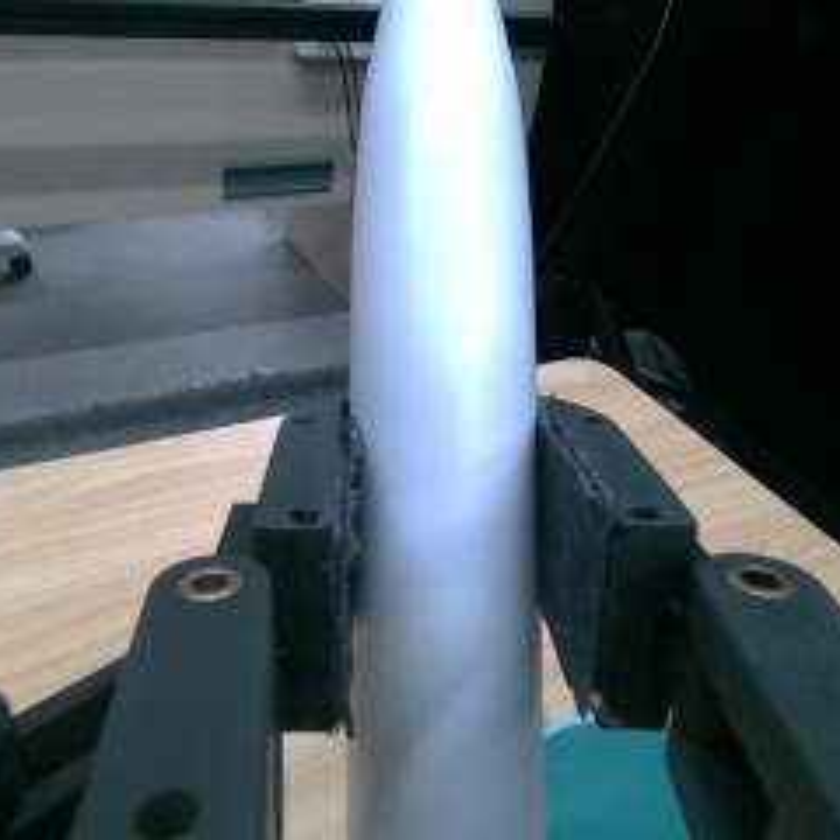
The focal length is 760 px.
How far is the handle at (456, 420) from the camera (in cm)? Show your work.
True size ~ 2.3 cm
Edge pixels: (355, 420), (533, 420)
Size in the image = 533 - 355 = 178 px
Depth = focal length * true size / size in the image = 760 * 2.3 / 178 = 9.8 cm
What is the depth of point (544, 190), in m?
1.31
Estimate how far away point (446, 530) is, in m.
0.09
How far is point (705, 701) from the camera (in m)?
0.07
